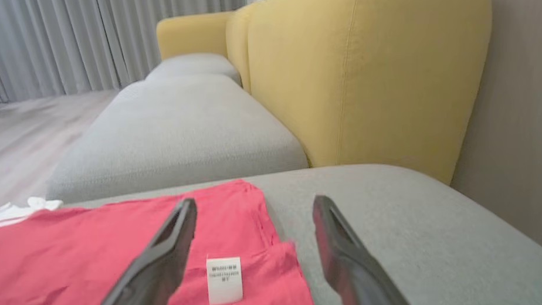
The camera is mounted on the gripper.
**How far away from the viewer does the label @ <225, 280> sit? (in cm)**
approximately 20.3 cm

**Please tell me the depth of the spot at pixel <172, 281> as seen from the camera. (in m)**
approximately 0.079 m

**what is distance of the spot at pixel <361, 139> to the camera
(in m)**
approximately 0.578 m

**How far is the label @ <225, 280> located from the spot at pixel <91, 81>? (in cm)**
approximately 379.7 cm

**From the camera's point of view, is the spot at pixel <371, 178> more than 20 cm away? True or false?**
true

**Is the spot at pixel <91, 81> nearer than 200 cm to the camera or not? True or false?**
false

